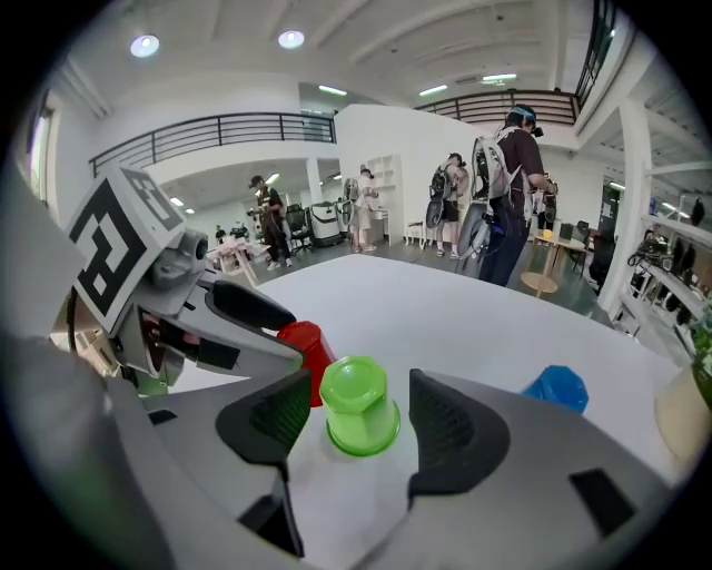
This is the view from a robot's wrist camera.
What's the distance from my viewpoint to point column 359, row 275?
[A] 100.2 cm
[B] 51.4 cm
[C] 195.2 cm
B
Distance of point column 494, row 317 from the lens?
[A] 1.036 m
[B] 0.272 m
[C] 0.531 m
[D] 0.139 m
B
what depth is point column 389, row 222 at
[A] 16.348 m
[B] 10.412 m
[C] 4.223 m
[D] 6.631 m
C
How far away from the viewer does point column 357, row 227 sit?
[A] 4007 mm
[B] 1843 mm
A
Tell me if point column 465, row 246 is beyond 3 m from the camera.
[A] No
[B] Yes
A
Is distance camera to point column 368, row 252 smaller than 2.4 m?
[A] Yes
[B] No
B
